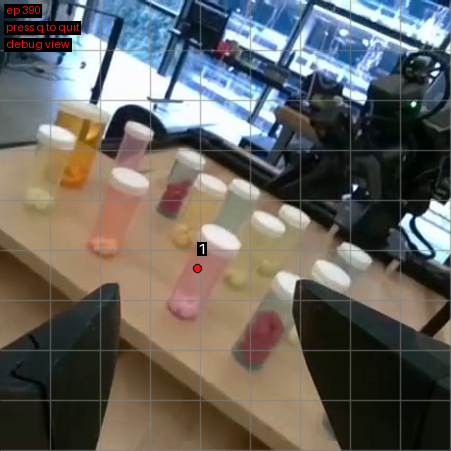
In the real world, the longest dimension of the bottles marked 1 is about 6.7 centimeters.
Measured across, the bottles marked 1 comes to 2.3 centimeters.
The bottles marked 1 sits 25.2 centimeters from the camera.
